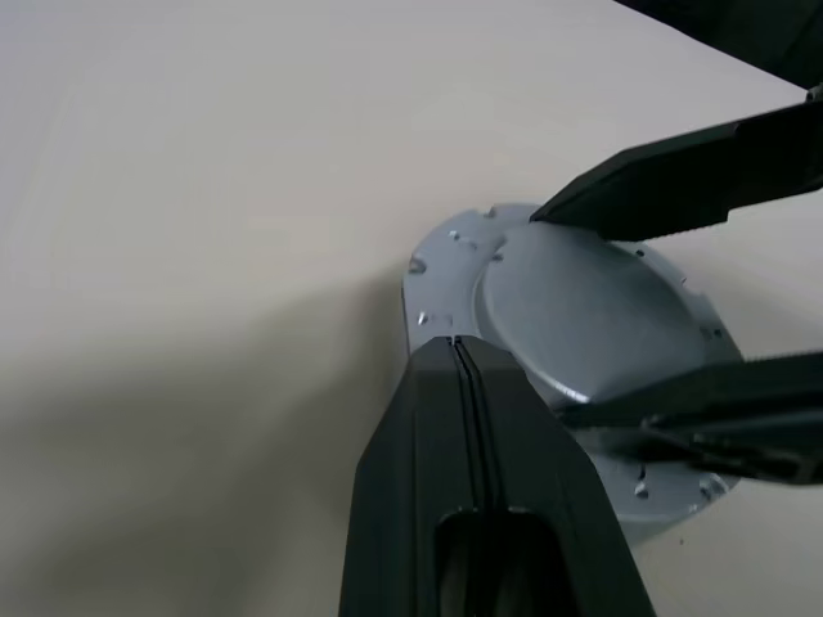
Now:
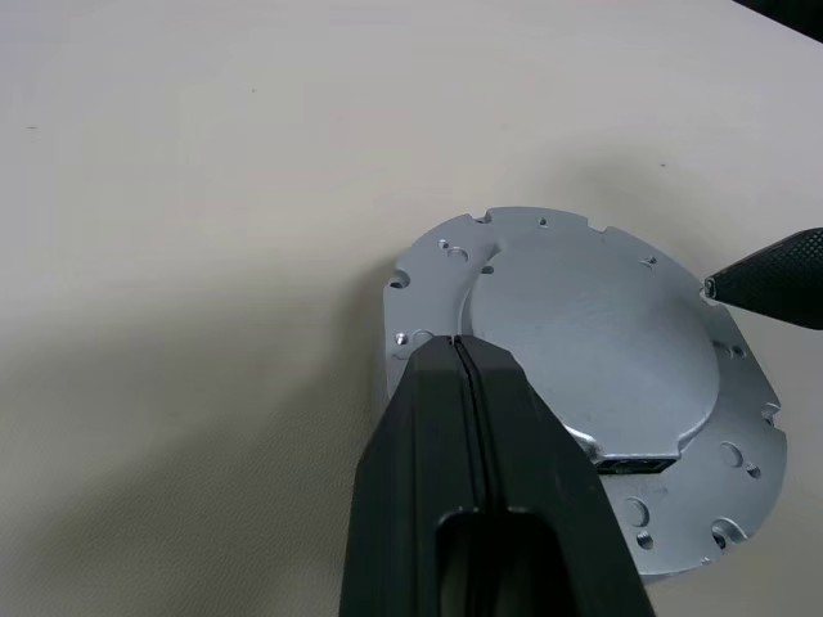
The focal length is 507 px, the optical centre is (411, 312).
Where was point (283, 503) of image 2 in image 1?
[305, 473]
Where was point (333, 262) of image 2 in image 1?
[357, 276]
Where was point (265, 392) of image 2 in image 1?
[293, 380]
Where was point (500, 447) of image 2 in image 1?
on the gripper
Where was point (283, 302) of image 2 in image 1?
[311, 306]
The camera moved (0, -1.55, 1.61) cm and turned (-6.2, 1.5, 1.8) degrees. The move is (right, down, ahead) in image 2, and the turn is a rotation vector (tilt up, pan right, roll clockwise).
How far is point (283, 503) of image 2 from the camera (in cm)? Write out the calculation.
Same point in image 1: (305, 473)
Lens distortion: small
Corrected for the turn = (305, 473) rotated by (6.2, -1.5, -1.8) degrees = (298, 418)
Parallax in y = 418 - 503 = -85 px
Pixels from centre = 418 - 312 = 106 px
Depth = (focal length × move down - pixels from centre × move ahead) / parallax = (507 × (-1.55) - 106 × 1.61) / (-85) = (-785.85 - 170.66) / (-85) = -956.51 / (-85) = 11.3 cm
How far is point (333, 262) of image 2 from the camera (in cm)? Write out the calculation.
Same point in image 1: (357, 276)
Lens distortion: small
Corrected for the turn = (357, 276) rotated by (6.2, -1.5, -1.8) degrees = (341, 222)
Parallax in y = 222 - 262 = -40 px
Pixels from centre = 222 - 312 = -90 px
Depth = (focal length × move down - pixels from centre × move ahead) / parallax = (507 × (-1.55) - (-90) × 1.61) / (-40) = (-785.85 - (-144.9)) / (-40) = -640.95 / (-40) = 16.0 cm
